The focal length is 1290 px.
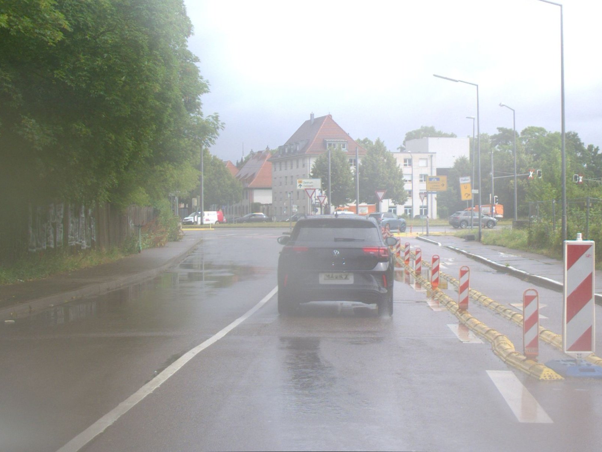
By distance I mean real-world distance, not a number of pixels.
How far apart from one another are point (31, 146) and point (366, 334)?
37.9 feet

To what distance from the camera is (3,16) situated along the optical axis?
70.6ft

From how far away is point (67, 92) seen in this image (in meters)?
29.0

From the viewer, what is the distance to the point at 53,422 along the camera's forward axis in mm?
9541

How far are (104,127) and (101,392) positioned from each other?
20205 mm

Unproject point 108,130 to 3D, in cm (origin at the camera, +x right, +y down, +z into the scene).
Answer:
(-424, -210, 2849)

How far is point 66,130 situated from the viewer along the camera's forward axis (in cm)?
2791

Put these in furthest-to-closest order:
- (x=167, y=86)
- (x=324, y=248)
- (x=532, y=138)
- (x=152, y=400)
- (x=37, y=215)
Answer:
(x=37, y=215)
(x=167, y=86)
(x=324, y=248)
(x=532, y=138)
(x=152, y=400)

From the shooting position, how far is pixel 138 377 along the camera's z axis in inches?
470

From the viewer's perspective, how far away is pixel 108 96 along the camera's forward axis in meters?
27.6

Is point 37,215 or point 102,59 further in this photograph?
point 37,215

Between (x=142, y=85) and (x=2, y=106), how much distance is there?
334cm

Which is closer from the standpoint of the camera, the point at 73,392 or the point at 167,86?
the point at 73,392

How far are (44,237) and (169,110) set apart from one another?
18.9 feet

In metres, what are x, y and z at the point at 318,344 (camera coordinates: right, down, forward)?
(0.25, 1.70, 18.64)

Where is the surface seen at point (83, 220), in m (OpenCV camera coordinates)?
(-6.49, -0.15, 38.51)

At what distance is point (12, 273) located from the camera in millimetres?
28080

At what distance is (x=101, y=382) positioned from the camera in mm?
11916

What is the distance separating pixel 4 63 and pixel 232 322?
9.76 meters

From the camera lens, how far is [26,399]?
10975mm

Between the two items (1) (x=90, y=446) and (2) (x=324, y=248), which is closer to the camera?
(1) (x=90, y=446)

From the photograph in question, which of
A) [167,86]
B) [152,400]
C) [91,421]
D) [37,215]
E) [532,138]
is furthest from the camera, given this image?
[37,215]

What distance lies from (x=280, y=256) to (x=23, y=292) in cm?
881
